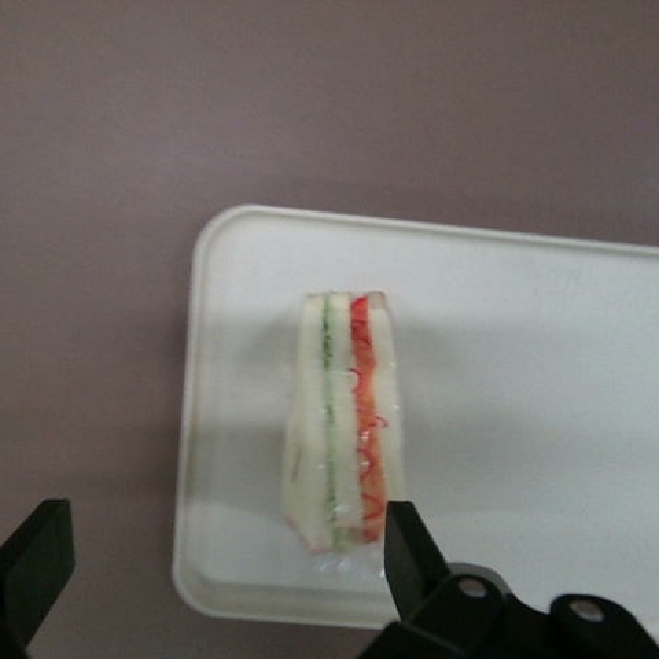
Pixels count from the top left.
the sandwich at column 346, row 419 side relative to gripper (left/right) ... right
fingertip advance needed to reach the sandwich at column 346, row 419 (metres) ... 0.109
